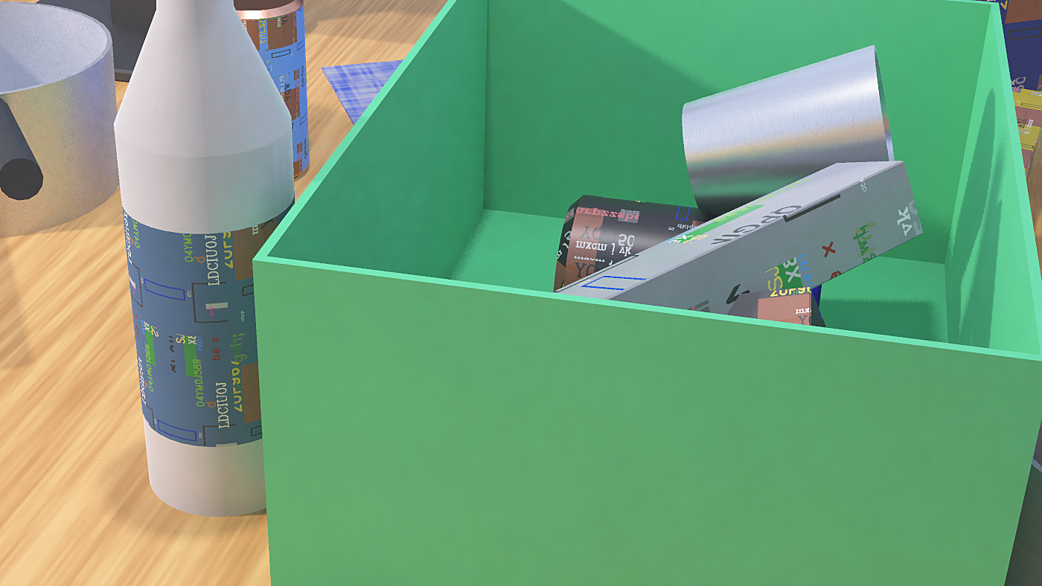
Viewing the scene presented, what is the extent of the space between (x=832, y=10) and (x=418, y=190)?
26.9cm

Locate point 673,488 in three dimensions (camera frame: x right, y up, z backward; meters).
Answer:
(0.060, -0.077, -0.638)

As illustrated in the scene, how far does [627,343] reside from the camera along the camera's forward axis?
610mm

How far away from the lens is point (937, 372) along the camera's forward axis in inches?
23.21

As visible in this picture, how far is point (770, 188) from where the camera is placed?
2.705 feet

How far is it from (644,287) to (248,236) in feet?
0.565

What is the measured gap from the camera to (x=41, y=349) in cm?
89.0

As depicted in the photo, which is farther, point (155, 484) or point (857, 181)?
point (155, 484)

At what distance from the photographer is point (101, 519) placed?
2.495 ft

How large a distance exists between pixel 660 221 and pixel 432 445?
25.2 centimetres

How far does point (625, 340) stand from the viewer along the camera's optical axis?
0.610m

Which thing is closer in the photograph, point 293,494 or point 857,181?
point 293,494

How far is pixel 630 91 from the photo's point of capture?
3.240ft

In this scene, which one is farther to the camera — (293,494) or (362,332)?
(293,494)

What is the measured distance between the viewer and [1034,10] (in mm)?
1160

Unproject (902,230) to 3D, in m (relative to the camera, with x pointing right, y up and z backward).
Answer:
(0.173, 0.029, -0.738)

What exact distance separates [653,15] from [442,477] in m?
0.402

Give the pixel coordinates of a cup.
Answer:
(785,129)
